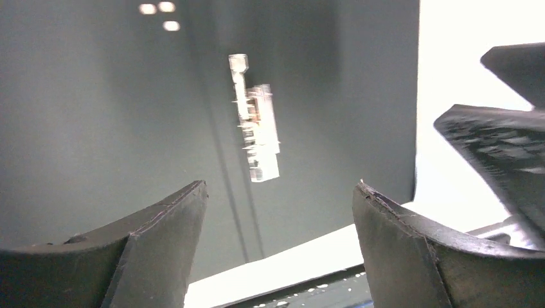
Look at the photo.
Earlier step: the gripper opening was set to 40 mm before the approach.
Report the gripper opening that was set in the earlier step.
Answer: 40 mm
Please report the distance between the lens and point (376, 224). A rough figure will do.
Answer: ~0.11 metres
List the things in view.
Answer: gripper fingers, dark grey flat item, shiny metal fitting, white surface
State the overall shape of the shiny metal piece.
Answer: long and narrow
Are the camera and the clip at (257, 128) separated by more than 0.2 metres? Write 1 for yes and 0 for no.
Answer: 1
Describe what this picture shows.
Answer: Dark gripper fingers reach over a dark grey, flat item with a shiny metal fitting along its crease, lying on a bright white surface.
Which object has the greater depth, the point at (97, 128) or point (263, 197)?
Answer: point (263, 197)
